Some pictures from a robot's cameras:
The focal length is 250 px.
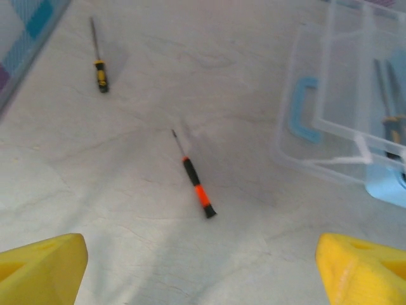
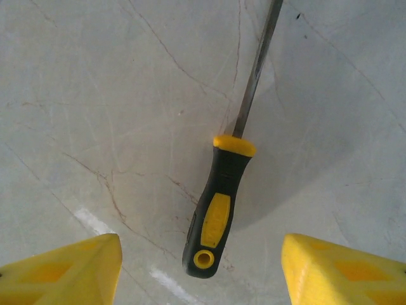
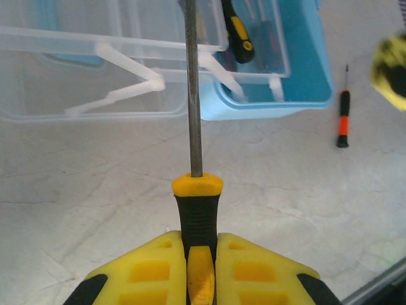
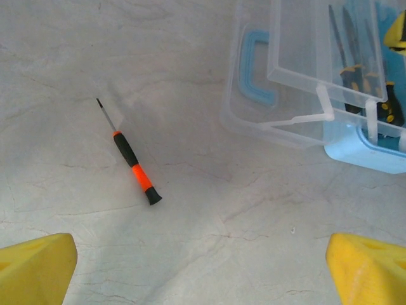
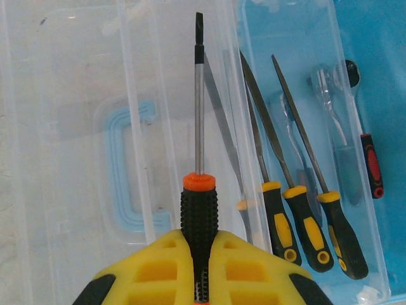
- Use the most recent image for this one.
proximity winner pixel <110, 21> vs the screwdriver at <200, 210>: The screwdriver at <200, 210>
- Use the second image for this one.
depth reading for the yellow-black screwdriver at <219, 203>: 9.8 cm
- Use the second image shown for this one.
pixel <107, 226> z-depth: 11.3 cm
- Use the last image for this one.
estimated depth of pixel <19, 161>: 24.5 cm
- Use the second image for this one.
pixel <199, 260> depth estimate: 10.2 cm
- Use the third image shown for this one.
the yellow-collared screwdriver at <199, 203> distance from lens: 7.9 cm
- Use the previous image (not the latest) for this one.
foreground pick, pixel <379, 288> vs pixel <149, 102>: Pixel <379, 288>
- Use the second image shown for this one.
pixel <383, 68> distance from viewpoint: 10.4 cm
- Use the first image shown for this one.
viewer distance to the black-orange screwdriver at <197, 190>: 35.6 cm
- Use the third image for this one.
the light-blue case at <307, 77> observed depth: 30.2 cm
